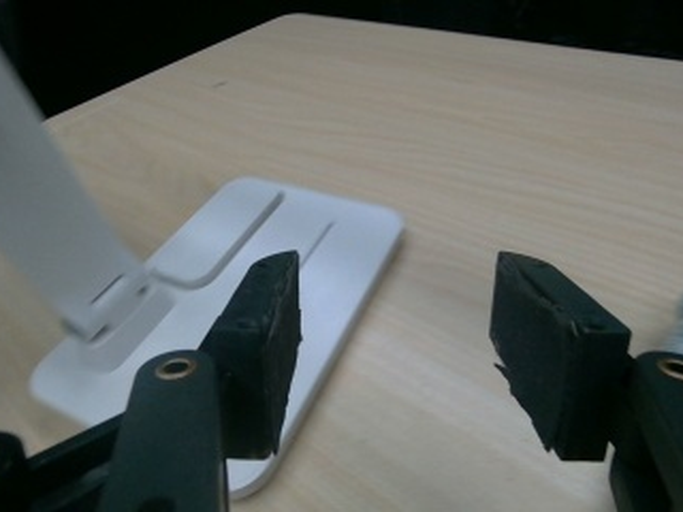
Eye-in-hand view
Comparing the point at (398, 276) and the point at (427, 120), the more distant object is the point at (427, 120).
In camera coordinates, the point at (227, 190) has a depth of 0.30 m.
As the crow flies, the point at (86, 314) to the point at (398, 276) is 0.15 m.
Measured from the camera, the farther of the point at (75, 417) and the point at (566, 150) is the point at (566, 150).
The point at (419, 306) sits 0.23 m from the camera.
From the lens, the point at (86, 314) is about 0.20 m away.
